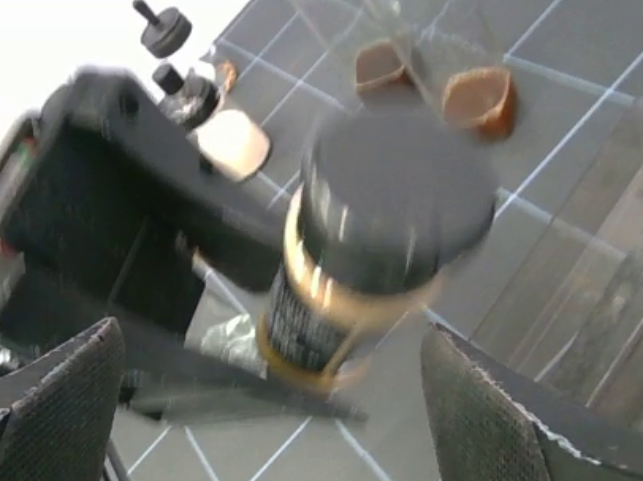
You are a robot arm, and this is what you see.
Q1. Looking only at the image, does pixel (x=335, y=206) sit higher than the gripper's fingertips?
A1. yes

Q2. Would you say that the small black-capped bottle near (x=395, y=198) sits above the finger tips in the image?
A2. yes

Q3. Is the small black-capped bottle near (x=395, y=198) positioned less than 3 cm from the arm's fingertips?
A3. no

